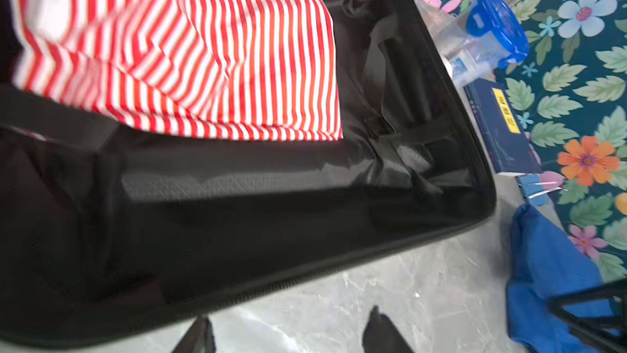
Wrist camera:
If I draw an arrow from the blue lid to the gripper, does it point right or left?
left
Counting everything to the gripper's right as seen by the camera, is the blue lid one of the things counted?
yes
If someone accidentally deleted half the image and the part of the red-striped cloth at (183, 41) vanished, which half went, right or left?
left
